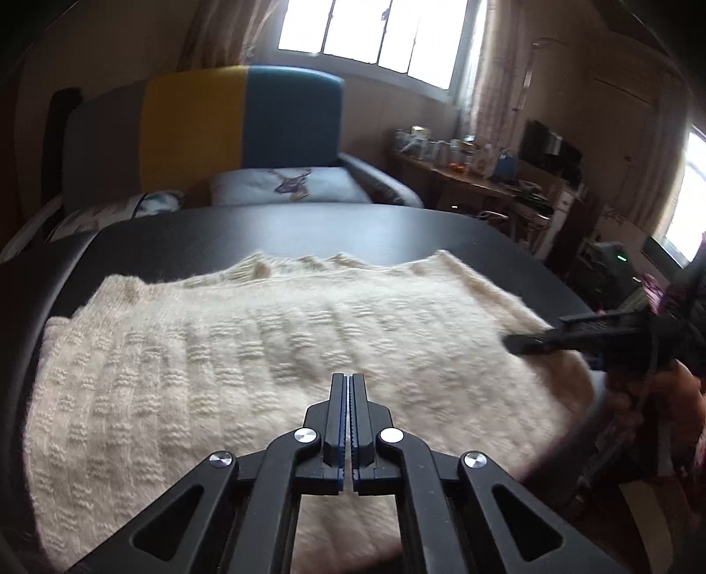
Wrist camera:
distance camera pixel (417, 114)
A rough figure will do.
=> 119cm.
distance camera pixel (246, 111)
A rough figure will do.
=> 70cm.
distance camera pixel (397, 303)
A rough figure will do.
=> 21cm.
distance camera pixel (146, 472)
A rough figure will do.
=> 8cm.
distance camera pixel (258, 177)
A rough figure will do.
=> 72cm.
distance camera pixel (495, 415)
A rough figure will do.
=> 14cm.
